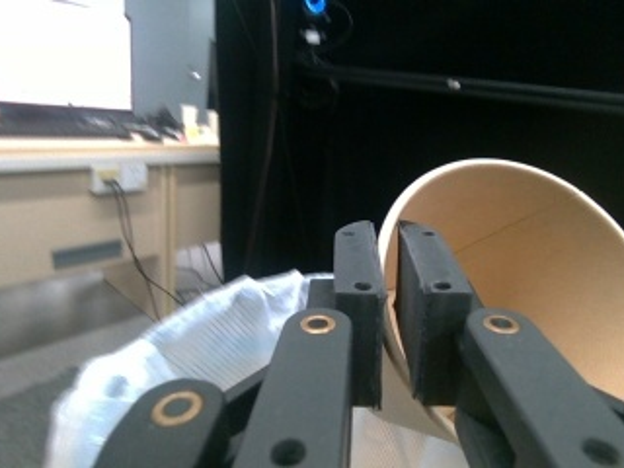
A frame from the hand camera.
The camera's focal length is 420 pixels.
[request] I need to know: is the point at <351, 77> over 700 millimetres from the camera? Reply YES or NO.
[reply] YES.
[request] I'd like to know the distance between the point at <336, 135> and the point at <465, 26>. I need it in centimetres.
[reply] Just about 52.3 centimetres.
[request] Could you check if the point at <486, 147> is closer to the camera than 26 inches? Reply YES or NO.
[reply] NO.
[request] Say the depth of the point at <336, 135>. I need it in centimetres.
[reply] 141.4 centimetres from the camera.
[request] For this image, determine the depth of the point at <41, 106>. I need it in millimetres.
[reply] About 1532 millimetres from the camera.
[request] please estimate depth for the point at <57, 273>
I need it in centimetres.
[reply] 140.5 centimetres, roughly.
